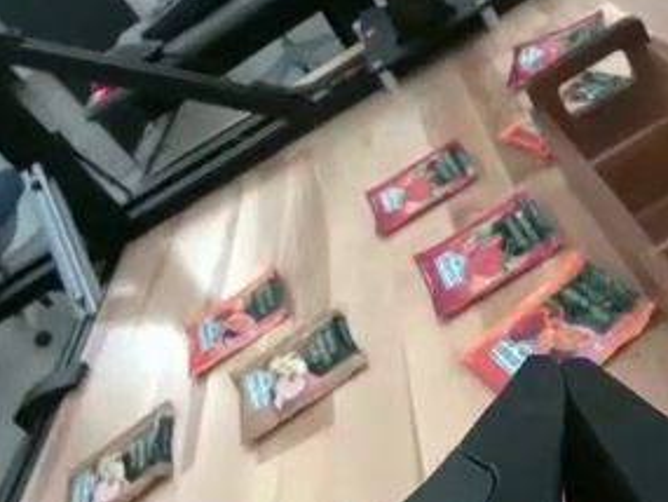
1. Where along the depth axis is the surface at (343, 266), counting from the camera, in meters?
0.498 meters.
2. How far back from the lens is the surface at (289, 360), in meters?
0.440 meters.
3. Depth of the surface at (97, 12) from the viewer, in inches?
166.5 inches.
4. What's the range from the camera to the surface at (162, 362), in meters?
0.549 meters.
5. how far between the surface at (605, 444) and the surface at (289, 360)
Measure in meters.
0.371 meters.
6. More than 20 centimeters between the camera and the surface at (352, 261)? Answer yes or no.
Yes.
